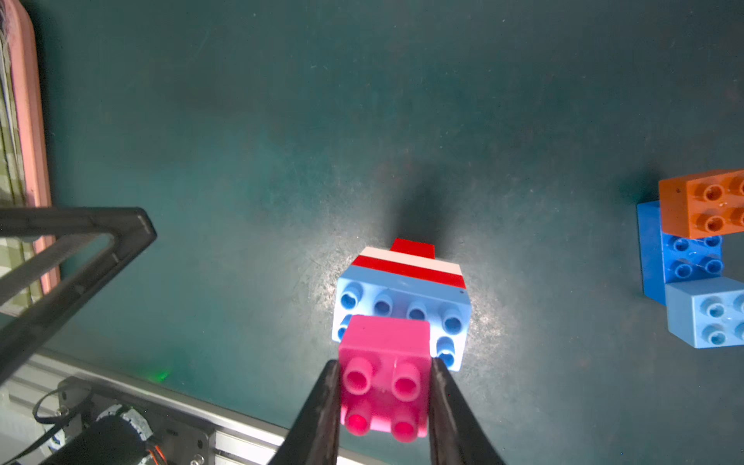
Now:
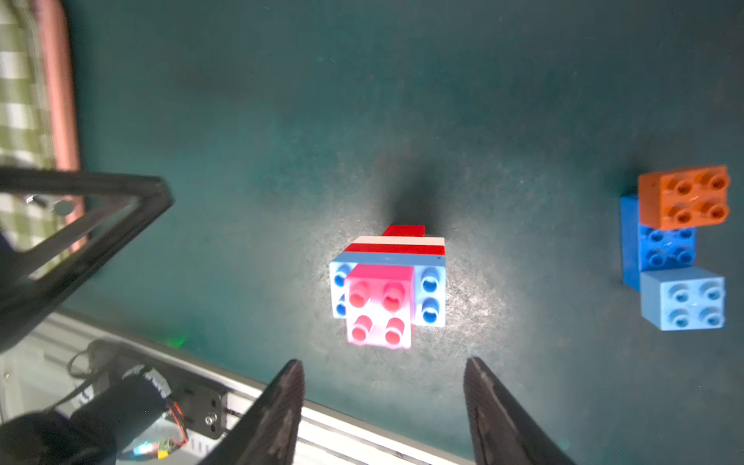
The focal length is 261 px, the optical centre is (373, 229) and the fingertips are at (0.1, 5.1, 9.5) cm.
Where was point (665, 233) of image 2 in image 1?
[690, 241]
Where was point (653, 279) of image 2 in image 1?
[681, 292]
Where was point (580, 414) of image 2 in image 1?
[604, 439]
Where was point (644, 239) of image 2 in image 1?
[667, 248]
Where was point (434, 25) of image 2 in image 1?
[433, 29]
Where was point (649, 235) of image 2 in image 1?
[673, 244]
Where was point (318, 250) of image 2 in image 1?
[314, 270]
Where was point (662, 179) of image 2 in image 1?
[688, 184]
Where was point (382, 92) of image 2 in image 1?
[380, 100]
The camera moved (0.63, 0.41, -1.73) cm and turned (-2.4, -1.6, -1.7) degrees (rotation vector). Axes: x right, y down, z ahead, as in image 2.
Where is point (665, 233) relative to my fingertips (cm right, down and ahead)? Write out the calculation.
In image 1: (690, 241)
Lens distortion: small
Corrected for the turn = (690, 241) rotated by (2.4, 1.6, 1.7) degrees = (708, 240)
Parallax in x = 708 − 665 = 43 px
Pixels from centre = 708 − 373 = 335 px
Depth = (focal length × move right − pixels from centre × move ahead) / parallax = (261 × 0.63 − 335 × (-1.73)) / 43 = (164.43 − (-579.55)) / 43 = 743.98 / 43 = 17.3 cm
Right of the camera = (x − centre x) × depth / focal length = (665 − 373) × 17.3 / 261 = 19.4 cm
Down from the camera = (y − centre y) × depth / focal length = (233 − 229) × 17.3 / 261 = 0.3 cm
Offset = (right, down, depth) − fingertips = (19.4, 0.3, 17.3) − (0.1, 5.1, 9.5) = (19.3, -4.8, 7.8) cm
Between the fingers? no
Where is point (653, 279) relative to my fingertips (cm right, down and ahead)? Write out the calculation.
In image 1: (681, 292)
Lens distortion: small
Corrected for the turn = (681, 292) rotated by (2.4, 1.6, 1.7) degrees = (694, 292)
Parallax in x = 694 − 653 = 41 px
Pixels from centre = 694 − 373 = 321 px
Depth = (focal length × move right − pixels from centre × move ahead) / parallax = (261 × 0.63 − 321 × (-1.73)) / 41 = (164.43 − (-555.33)) / 41 = 719.76 / 41 = 17.6 cm
Right of the camera ≈ 18.9 cm
Down from the camera ≈ 3.2 cm
Offset = (right, down, depth) − fingertips = (18.9, 3.2, 17.6) − (0.1, 5.1, 9.5) = (18.8, -1.9, 8.1) cm
Between the fingers? no
